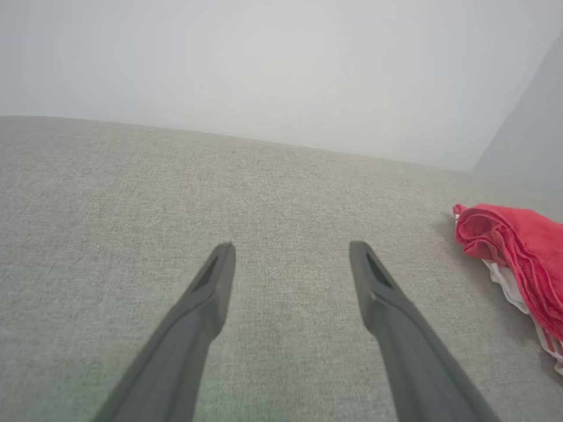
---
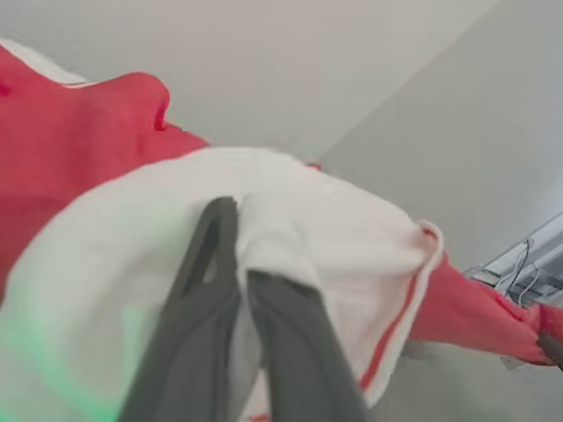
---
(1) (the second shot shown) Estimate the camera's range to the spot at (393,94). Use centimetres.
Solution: 72.6 centimeters
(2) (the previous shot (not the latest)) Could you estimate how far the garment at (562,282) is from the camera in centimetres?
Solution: 19.6 centimeters
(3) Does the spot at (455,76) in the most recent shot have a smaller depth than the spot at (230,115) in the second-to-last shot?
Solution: Nope
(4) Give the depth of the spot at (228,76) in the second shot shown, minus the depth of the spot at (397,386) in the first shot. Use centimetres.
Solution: 53.6 centimeters
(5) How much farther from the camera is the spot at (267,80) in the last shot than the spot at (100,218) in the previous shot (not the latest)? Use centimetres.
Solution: 40.0 centimeters
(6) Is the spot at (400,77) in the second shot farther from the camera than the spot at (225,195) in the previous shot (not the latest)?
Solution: Yep
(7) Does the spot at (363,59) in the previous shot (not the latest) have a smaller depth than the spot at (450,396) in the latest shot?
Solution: Nope
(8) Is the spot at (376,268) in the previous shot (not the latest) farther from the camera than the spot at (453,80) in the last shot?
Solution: Nope
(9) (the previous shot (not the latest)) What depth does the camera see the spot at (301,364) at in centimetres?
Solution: 16.6 centimeters
